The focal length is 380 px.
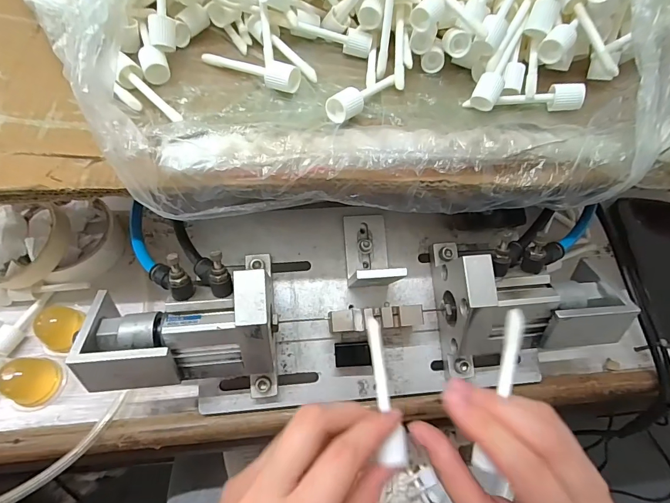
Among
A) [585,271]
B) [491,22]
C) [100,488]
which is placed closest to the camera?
[491,22]

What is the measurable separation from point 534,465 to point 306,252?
0.702ft

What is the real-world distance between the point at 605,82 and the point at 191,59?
32.5 cm

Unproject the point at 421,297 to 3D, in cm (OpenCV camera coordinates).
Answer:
(7.3, 3.9, 32.5)

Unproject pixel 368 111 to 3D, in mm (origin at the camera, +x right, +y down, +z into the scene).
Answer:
(24, -102, 279)

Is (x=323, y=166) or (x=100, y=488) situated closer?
(x=323, y=166)

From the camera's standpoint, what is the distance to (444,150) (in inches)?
9.65

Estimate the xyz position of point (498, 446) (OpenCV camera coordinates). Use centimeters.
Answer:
(7.6, 9.0, 17.7)

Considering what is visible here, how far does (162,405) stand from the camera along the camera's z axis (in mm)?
314

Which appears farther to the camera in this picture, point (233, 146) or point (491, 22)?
point (491, 22)

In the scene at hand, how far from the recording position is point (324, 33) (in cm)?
29.9

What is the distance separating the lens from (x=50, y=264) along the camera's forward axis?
1.085 ft

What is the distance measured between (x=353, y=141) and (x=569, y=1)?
197 millimetres

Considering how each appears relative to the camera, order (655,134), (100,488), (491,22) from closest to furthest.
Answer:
1. (655,134)
2. (491,22)
3. (100,488)

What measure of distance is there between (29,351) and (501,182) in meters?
0.40

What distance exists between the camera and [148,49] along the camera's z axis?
0.28 meters

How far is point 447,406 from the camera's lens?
0.19m

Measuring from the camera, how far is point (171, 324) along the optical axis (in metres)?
0.25

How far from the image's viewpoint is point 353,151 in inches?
9.30

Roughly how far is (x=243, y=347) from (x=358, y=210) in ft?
0.48

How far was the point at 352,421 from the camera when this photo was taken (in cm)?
19.9

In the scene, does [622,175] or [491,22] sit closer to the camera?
[622,175]

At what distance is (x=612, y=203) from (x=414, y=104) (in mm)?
298
